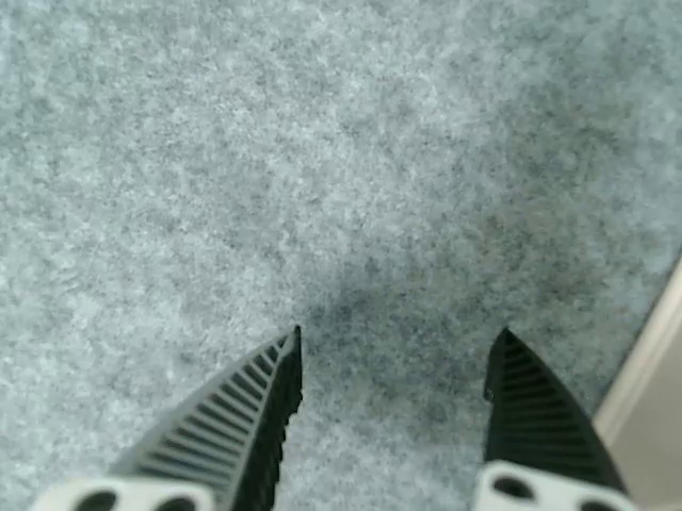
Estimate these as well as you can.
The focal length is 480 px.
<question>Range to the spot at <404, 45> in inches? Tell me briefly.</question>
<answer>It's roughly 4.9 inches from the lens.</answer>
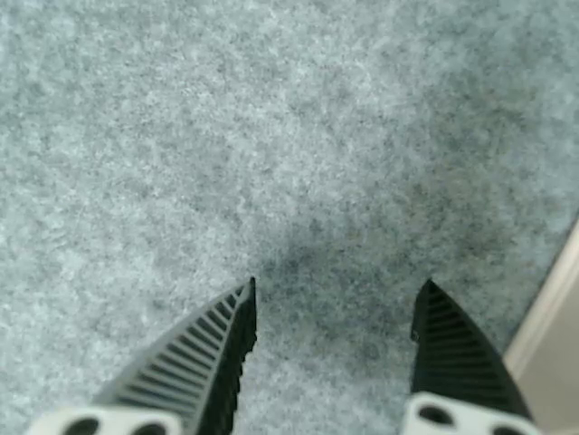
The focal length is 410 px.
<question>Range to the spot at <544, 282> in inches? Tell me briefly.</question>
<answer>It's roughly 5.7 inches from the lens.</answer>
